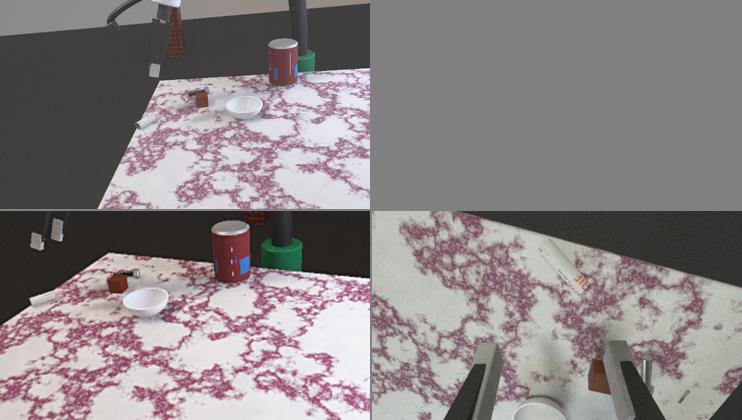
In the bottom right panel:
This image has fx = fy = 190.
Determine whether the gripper is lined up with the battery to a tolerance of 0.03 m.
yes

Lateral offset, tool tip to the block? Use metres. A rough figure will do. Number only. Positive means right.
0.05

Could you work out how far sideways the hand has to go to line up with the bolt near (647, 372)? Use metres. A rough figure will do. Number only. Count right as positive.
0.12

Compute the distance along the gripper's forward axis from the finger tips to the battery. Use metres. A rough figure will do. Number only.
0.11

